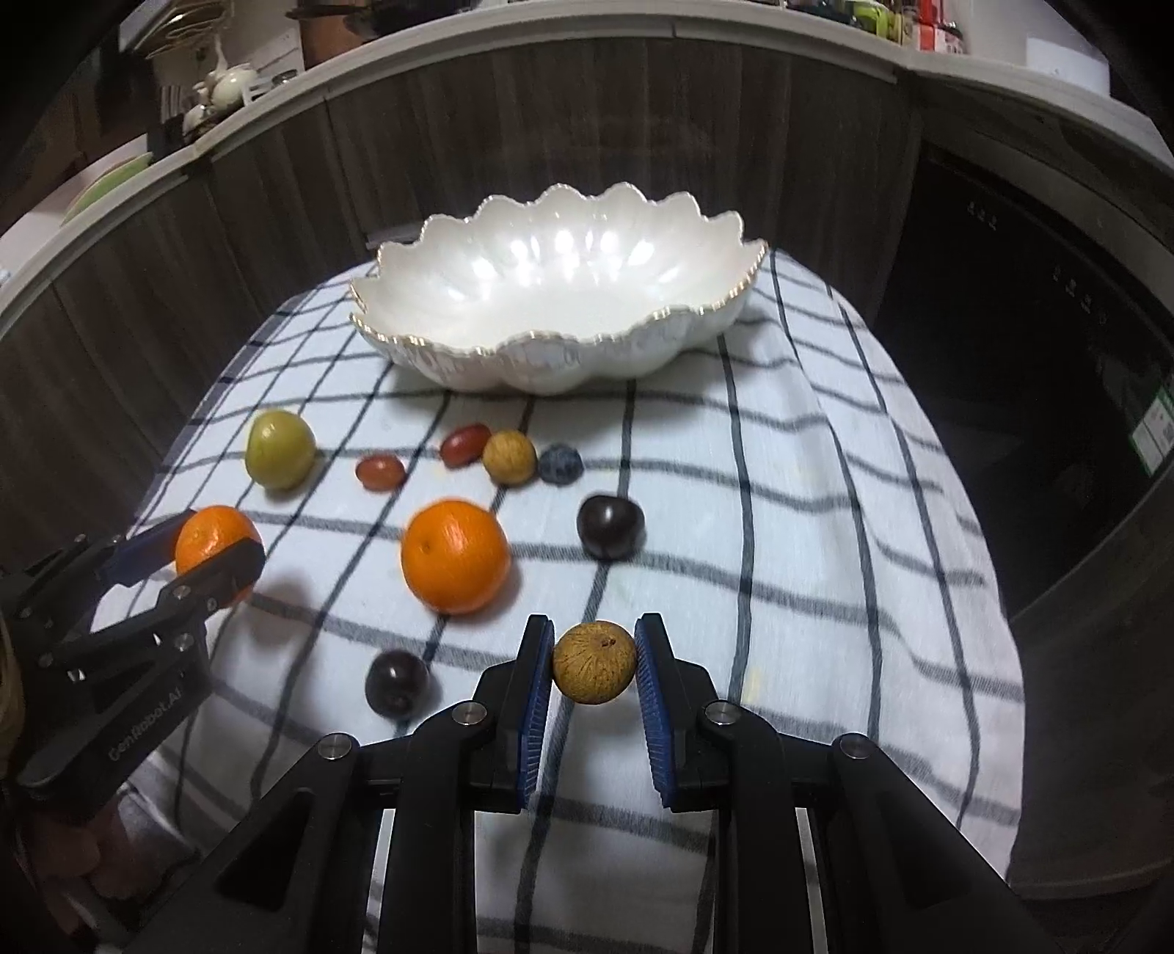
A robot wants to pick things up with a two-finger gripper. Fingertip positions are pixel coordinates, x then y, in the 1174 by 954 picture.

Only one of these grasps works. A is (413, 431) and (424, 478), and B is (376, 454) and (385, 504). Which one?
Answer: B

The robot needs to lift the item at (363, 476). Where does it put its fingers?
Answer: [[371, 503], [393, 452]]

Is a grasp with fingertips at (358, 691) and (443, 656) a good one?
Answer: Yes

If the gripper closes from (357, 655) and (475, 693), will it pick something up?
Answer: Yes

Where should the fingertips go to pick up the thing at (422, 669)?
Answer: [[365, 669], [451, 715]]

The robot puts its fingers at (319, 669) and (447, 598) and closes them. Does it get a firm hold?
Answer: No

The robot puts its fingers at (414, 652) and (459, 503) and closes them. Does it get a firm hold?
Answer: Yes

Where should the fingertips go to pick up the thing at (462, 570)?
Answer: [[398, 614], [530, 534]]

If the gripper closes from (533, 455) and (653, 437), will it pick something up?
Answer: No

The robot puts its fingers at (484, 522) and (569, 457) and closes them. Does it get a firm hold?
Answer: No

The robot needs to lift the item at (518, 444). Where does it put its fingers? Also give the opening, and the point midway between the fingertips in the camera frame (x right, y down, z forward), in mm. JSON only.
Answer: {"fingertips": [[473, 481], [592, 448]], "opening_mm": 62, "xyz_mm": [-30, -21, 225]}

